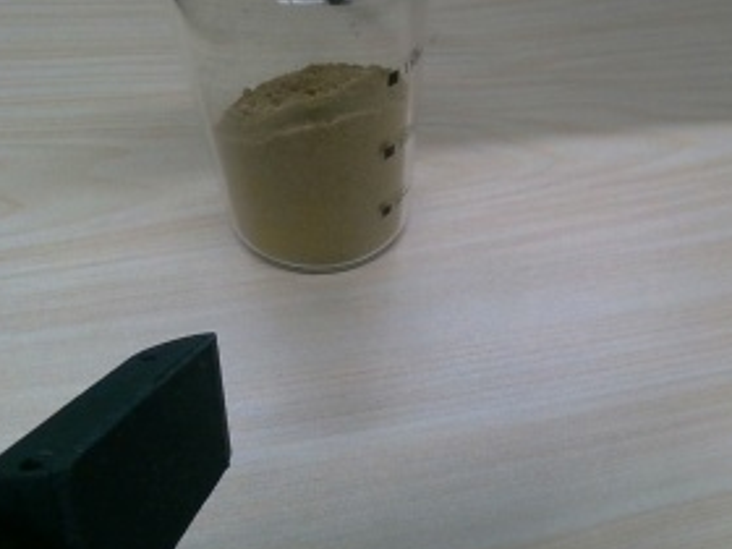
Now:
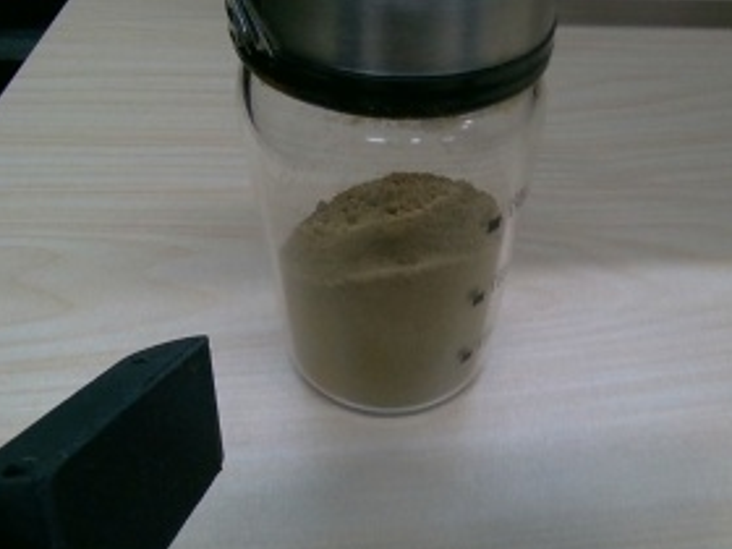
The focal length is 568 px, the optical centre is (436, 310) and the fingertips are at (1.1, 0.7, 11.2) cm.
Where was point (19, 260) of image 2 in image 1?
out of view
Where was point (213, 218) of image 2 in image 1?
[147, 121]
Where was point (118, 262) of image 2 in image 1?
[59, 165]
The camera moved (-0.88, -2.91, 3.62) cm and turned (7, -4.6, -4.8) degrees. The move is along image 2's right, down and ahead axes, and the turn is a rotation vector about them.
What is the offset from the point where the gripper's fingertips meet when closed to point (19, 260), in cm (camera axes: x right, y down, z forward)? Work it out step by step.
In image 1: out of view, so can't triangulate
Estimated depth ≈ 27.0 cm
Right of the camera ≈ -20.1 cm
Down from the camera ≈ -2.4 cm
Offset = (right, down, depth) - fingertips = (-20.1, -2.4, 27.0) - (1.1, 0.7, 11.2) = (-21.2, -3.1, 15.8) cm
Would the fingertips close on that exact spot? no
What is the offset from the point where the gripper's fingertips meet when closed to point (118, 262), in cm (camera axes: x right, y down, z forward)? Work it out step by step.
In image 1: (59, 165)
Lens distortion: small
Corrected for the turn = (59, 165) rotated by (-7, 4.6, 4.8) degrees = (139, 215)
Shift in y = 215 - 262 = -47 px
Pixels from centre = 215 - 310 = -95 px
Depth = (focal length * move down - pixels from centre * move ahead) / shift = (568 * (-2.91) - (-95) * 3.62) / (-47) = (-1652.88 - (-343.9)) / (-47) = -1308.98 / (-47) = 27.9 cm
Right of the camera = (x - centre x) * depth / focal length = (118 - 436) * 27.9 / 568 = -15.6 cm
Down from the camera = (y - centre y) * depth / focal length = (262 - 310) * 27.9 / 568 = -2.4 cm
Offset = (right, down, depth) - fingertips = (-15.6, -2.4, 27.9) - (1.1, 0.7, 11.2) = (-16.7, -3.1, 16.7) cm
Would the fingertips close on that exact spot? no
